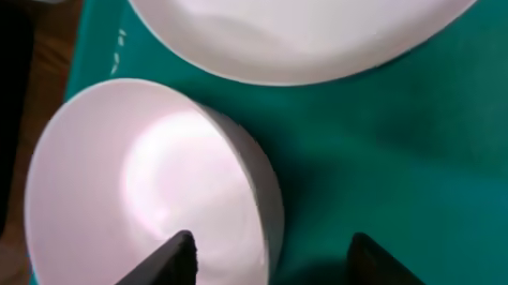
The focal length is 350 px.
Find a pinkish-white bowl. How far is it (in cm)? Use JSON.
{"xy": [145, 198], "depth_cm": 18.6}
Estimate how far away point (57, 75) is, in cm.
22.2
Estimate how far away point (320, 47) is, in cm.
14.8
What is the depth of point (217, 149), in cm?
17.2
